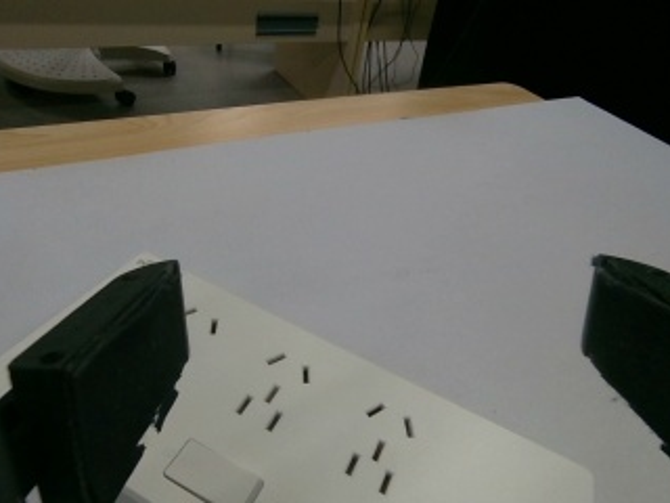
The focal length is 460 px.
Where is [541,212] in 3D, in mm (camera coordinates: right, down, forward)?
(159, -30, 349)

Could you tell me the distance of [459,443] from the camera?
0.169m

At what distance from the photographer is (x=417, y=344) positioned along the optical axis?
232 mm

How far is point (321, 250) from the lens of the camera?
27.5 centimetres

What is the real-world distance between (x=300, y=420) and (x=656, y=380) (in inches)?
4.67

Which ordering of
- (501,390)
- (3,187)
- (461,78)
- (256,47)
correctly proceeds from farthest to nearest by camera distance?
(256,47) → (461,78) → (3,187) → (501,390)

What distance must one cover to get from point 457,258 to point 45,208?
0.251 meters

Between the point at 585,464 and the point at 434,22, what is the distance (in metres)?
1.410

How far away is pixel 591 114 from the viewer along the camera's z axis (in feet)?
1.770

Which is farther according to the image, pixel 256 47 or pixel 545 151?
pixel 256 47

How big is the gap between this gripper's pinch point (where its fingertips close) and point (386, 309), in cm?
13.8

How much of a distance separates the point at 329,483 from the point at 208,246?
155 mm

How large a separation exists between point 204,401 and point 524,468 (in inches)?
4.73

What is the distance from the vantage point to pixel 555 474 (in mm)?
166

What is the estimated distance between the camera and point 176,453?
0.491 feet

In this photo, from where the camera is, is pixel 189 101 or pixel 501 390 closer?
pixel 501 390

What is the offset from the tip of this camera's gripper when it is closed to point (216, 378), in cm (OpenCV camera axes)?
(-5.5, 4.1, 5.9)

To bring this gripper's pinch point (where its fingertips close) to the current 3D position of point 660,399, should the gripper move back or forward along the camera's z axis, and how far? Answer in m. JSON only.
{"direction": "back", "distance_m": 0.038}

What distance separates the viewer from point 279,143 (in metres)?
0.363

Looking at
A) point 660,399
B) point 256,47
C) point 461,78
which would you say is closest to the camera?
point 660,399

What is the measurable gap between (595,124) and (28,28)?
49.99 inches

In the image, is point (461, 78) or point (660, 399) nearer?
point (660, 399)

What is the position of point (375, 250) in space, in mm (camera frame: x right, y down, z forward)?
(25, -1, 283)

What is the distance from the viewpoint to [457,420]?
17.6 centimetres

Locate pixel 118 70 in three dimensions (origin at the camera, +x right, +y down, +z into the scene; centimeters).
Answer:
(-85.3, -71.2, 178.3)

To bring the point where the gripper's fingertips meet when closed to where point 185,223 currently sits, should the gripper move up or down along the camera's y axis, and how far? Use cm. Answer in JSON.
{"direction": "up", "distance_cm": 2.5}

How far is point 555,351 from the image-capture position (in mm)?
244
